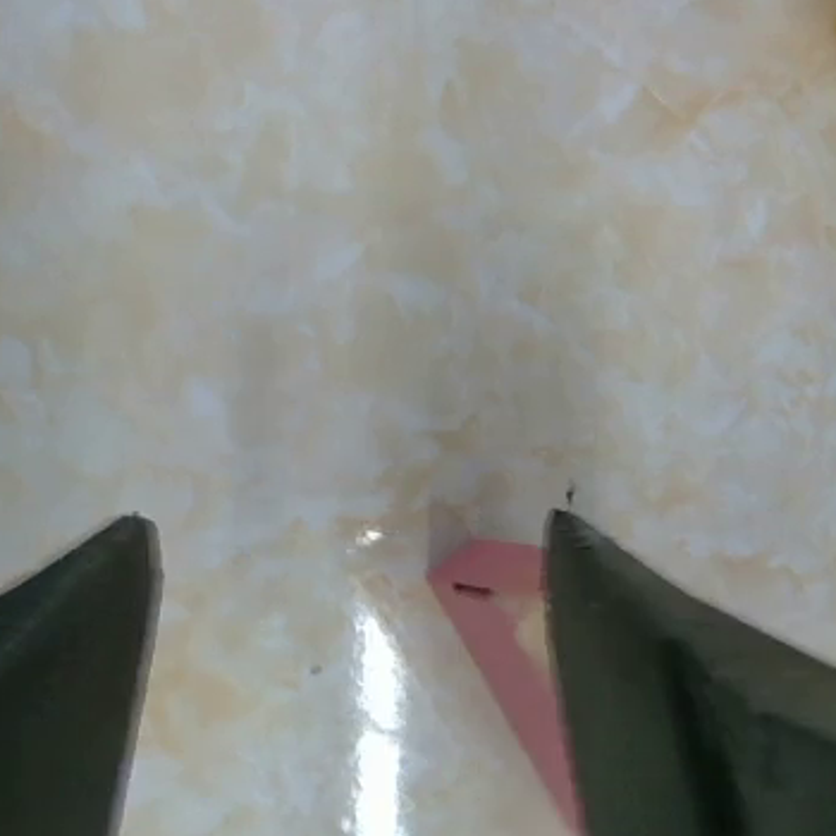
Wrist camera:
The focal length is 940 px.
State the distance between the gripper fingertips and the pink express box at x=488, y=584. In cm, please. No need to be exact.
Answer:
20
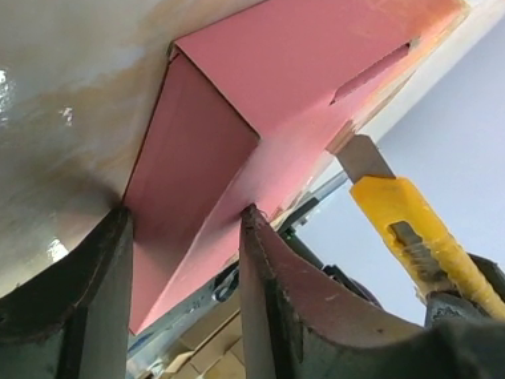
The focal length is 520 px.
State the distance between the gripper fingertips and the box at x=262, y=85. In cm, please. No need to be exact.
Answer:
6
